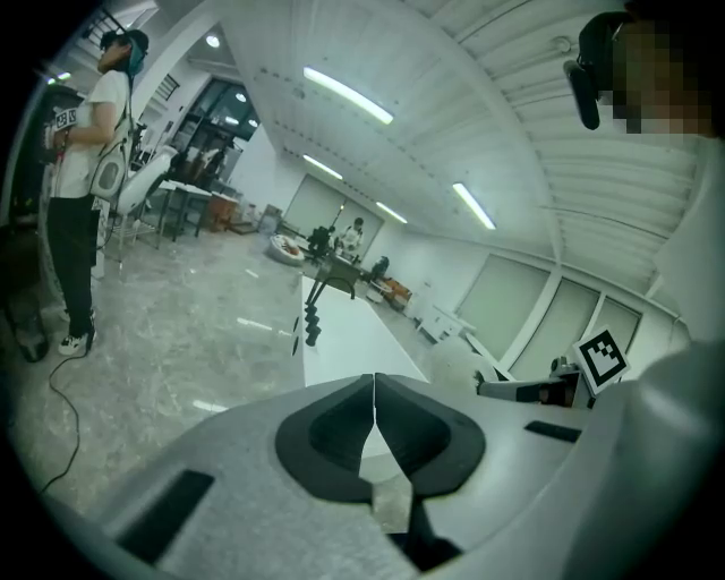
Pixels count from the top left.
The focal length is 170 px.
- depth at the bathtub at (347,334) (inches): 39.3
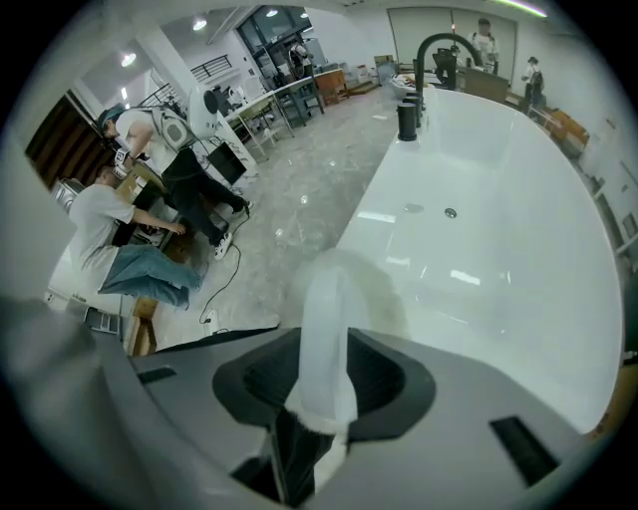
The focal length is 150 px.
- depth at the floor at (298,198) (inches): 46.9
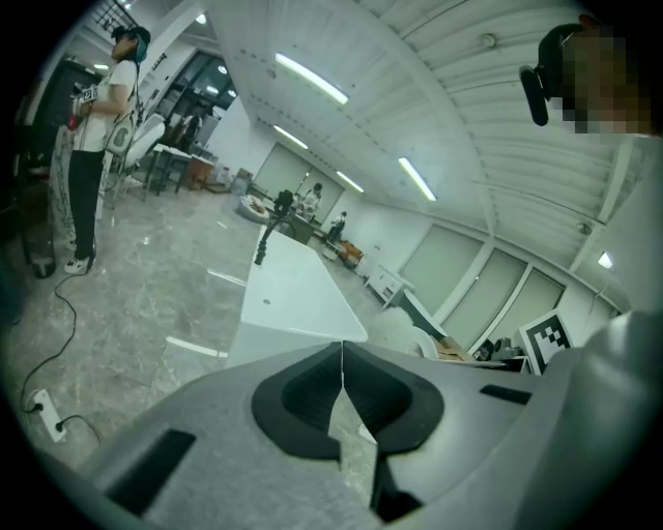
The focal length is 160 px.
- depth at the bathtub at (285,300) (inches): 59.2
